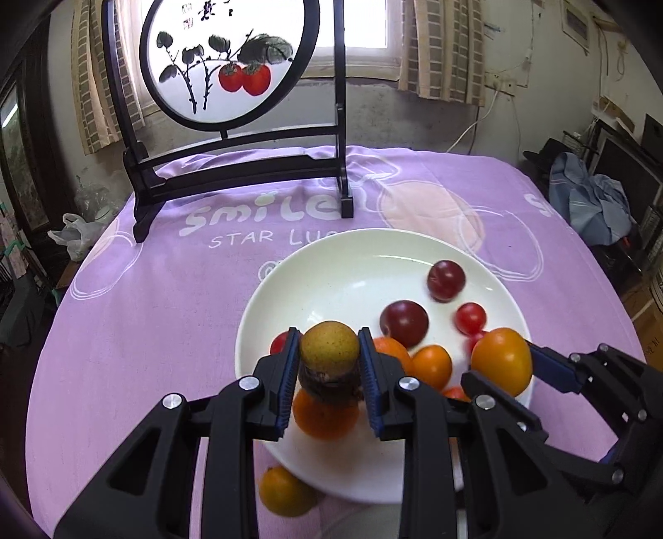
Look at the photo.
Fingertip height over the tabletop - 8.3cm
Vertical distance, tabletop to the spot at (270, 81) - 17.3cm
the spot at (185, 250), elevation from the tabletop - 0.0cm
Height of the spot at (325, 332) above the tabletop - 10.5cm
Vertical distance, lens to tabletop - 20.5cm
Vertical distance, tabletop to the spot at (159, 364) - 0.0cm
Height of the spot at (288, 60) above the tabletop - 19.8cm
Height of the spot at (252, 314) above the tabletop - 2.8cm
